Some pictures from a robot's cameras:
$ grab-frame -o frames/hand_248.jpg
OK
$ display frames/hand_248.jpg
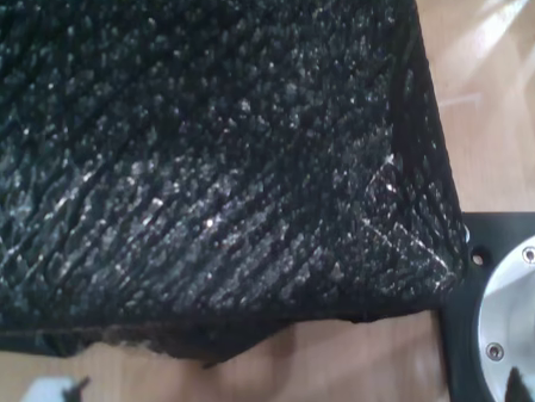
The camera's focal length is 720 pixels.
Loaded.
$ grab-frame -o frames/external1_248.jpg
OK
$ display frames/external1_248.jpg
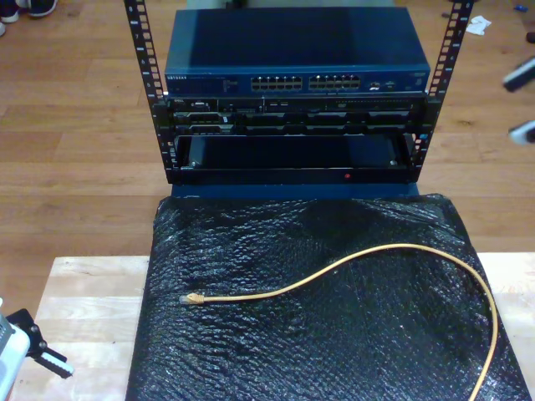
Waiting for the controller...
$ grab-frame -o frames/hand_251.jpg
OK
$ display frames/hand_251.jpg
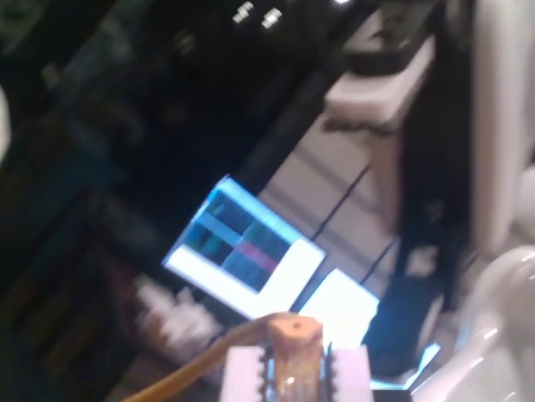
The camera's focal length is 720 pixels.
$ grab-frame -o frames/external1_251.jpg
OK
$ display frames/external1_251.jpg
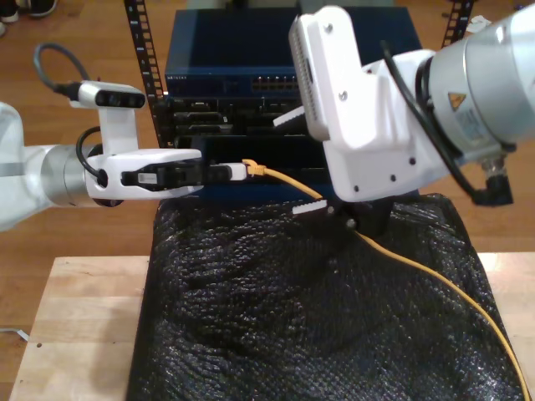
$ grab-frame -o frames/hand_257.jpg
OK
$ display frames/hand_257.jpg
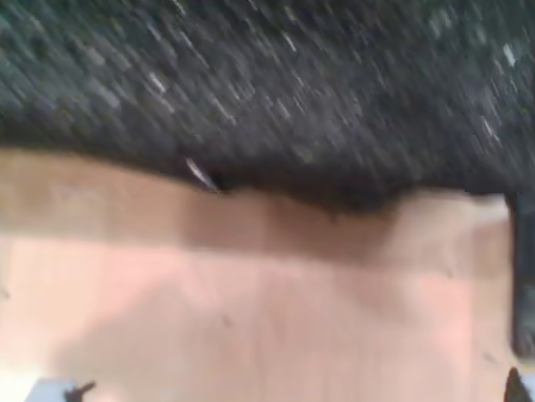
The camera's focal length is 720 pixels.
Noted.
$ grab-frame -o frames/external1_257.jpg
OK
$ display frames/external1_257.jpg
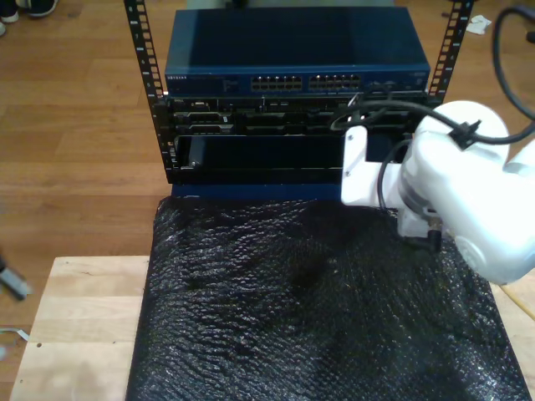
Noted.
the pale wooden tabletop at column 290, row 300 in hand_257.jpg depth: 39.6 cm
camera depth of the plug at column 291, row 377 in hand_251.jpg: 13.3 cm
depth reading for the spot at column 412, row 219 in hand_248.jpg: 27.0 cm
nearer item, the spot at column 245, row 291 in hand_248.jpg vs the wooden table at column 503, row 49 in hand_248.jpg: The spot at column 245, row 291 in hand_248.jpg
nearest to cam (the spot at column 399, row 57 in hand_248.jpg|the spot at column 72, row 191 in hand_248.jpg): The spot at column 72, row 191 in hand_248.jpg
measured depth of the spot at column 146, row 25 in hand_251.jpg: 414.5 cm
